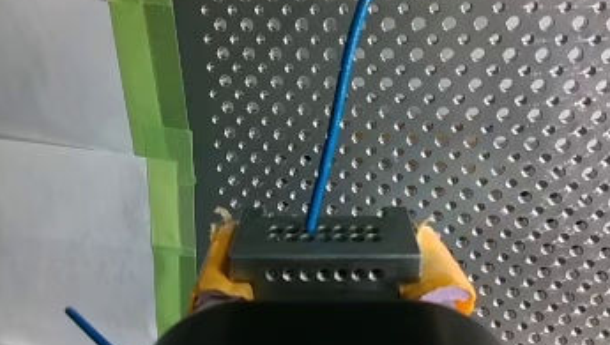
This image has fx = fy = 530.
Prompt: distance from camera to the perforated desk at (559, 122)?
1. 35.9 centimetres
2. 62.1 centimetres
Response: 1

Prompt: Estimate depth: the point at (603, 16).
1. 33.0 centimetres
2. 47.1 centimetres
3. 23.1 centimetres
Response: 1

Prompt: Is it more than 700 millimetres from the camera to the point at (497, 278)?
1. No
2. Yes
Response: 1

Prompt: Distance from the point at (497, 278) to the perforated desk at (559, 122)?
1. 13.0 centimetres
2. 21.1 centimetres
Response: 1

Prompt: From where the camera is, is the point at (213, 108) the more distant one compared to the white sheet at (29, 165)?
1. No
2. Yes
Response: 1

